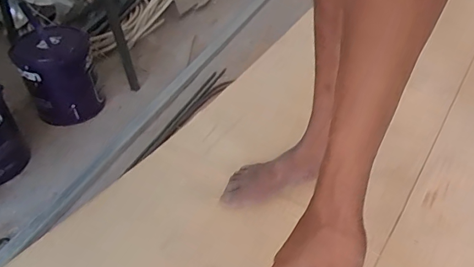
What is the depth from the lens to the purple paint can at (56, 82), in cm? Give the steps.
Edges: (39, 27), (85, 121)
True span parallel to the image plane ≈ 26.4 cm
Span in pixels = √((85 - 39)² + (121 - 27)²) = 105 px
Focal length ≈ 410 px
Distance from the camera = focal length · true span / span in pixels = 410 · 26.4 / 105 = 103.1 cm
